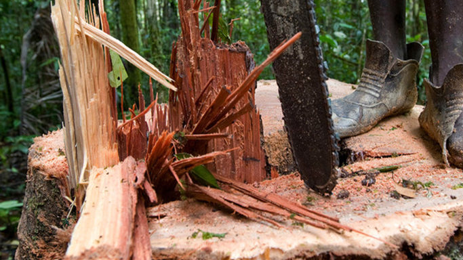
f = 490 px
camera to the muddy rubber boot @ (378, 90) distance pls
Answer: 47.4 in
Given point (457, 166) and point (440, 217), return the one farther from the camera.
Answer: Point (457, 166)
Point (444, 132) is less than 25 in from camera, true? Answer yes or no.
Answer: No
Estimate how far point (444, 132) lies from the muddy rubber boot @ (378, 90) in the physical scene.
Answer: 8.6 in
